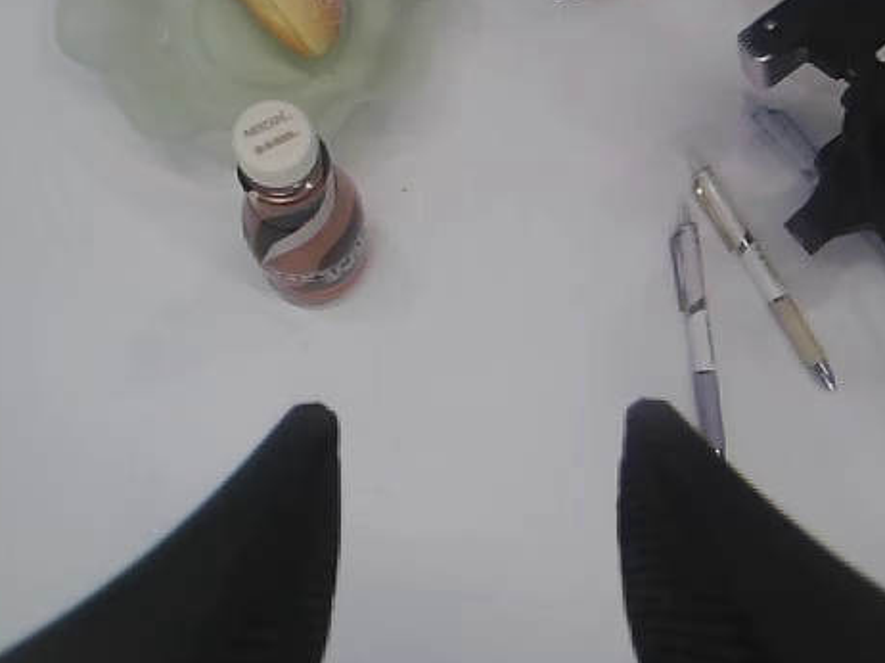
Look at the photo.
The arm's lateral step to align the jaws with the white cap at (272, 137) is 3.1 inches to the left.
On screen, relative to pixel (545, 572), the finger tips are higher.
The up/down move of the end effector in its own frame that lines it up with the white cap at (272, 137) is 1.1 inches down.
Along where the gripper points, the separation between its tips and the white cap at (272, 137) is 9.9 inches.
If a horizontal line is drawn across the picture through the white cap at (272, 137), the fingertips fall below it.
